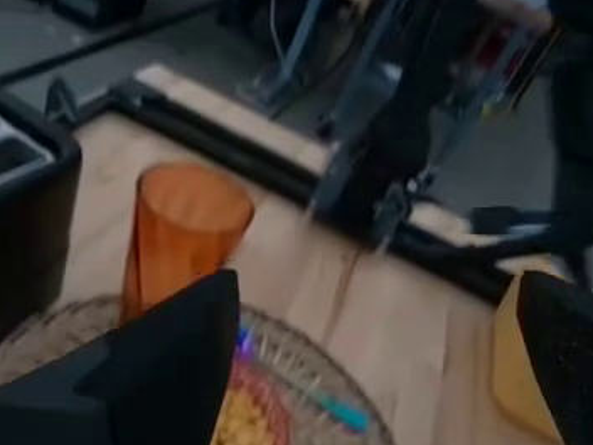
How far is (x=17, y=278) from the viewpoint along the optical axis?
1.405 ft

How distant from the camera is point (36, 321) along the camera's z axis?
18.84 inches

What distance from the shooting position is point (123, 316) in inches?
18.93

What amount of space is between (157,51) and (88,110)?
2.426 m

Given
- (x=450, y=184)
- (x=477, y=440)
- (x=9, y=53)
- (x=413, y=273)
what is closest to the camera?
(x=477, y=440)

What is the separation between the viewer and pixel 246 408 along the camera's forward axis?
16.50 inches

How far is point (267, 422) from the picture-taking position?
41.7 centimetres

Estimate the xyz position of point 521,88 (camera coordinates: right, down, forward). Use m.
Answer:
(1.948, -1.160, 4.539)

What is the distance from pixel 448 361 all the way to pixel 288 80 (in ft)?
8.977

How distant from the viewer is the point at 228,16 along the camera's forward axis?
12.078 feet

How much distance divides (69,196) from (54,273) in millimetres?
82

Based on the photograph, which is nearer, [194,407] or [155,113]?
[194,407]

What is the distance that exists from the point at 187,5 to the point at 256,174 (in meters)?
3.201

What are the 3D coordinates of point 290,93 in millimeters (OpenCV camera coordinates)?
(-29, -754, 3177)

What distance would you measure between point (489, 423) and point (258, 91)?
2690 mm

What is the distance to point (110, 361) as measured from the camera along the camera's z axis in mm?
70

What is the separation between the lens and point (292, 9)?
3223 mm

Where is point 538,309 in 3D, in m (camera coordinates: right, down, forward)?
(0.044, 0.016, 0.096)

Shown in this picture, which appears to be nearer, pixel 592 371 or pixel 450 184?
pixel 592 371

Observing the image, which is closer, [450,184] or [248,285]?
[248,285]

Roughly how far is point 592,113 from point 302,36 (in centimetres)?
281.6

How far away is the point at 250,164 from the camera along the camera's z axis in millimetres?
779

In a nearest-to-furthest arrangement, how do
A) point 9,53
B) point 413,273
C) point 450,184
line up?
point 413,273
point 9,53
point 450,184
